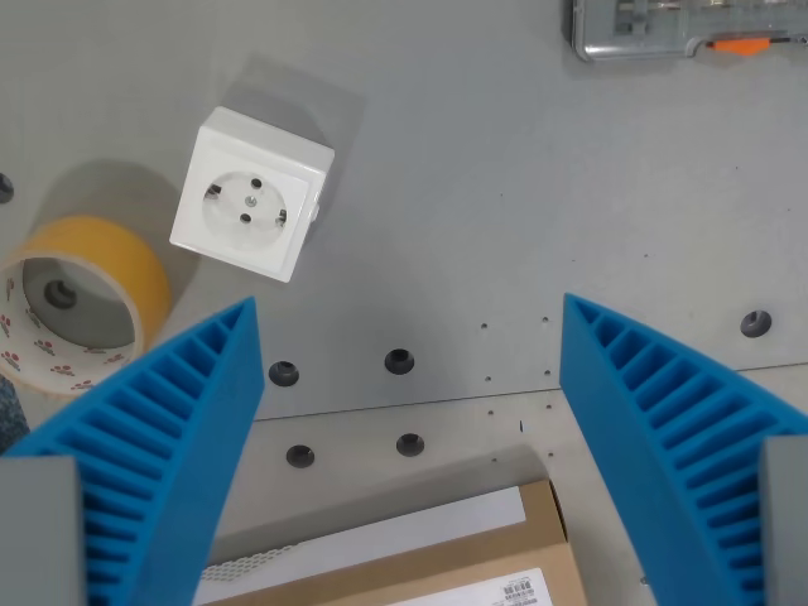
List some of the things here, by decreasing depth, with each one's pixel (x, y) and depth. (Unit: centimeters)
1. brown cardboard box: [540, 542]; 44.5 cm
2. yellow tape roll: [30, 355]; 41.7 cm
3. white power socket: [251, 191]; 37.9 cm

